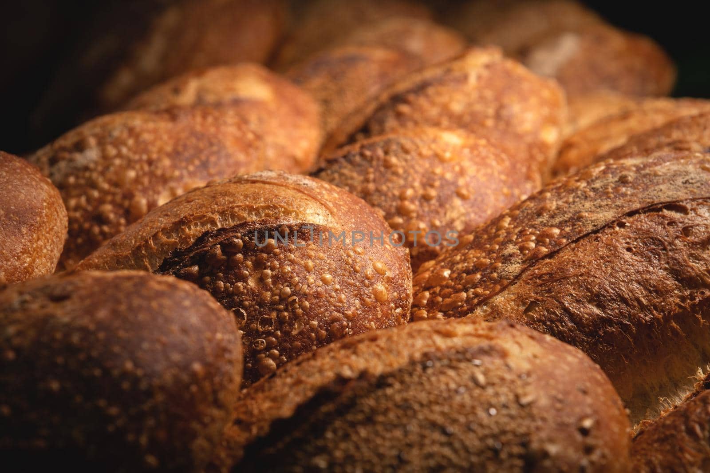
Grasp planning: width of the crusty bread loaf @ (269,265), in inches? around 3.5 inches
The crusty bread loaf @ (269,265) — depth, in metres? around 0.342 metres
